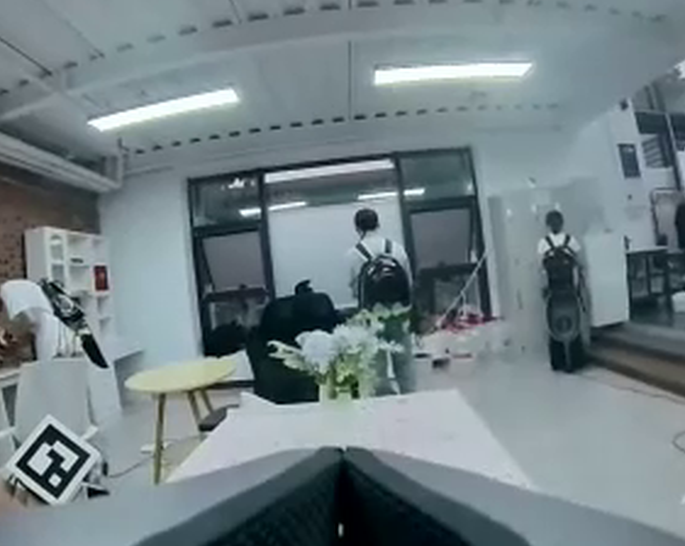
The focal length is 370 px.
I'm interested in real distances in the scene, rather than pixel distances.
Operator: Report the point-to-point distance between the spot at pixel 149,330 and the spot at pixel 188,130. Tell me briefly.
Robot: Estimated: 2.39 meters.
Operator: If I'm looking through this camera, how far away is the spot at pixel 613,174? Tell me briefly.
Robot: Looks like 4.00 meters.
Operator: Distance between the spot at pixel 332,13 and the spot at pixel 283,388 please
Tell me briefly.
Robot: Straight line: 2.32 meters.
Operator: What is the true 3D distance from the spot at pixel 613,174 to the spot at pixel 79,3? Tell me briefly.
Robot: They're about 5.57 meters apart.
Operator: What's the camera's distance to the spot at pixel 103,403? Tell me briefly.
Robot: Roughly 3.12 meters from the viewpoint.
Operator: Are the camera and the spot at pixel 149,330 less than 7 meters apart? True or false?
Robot: true
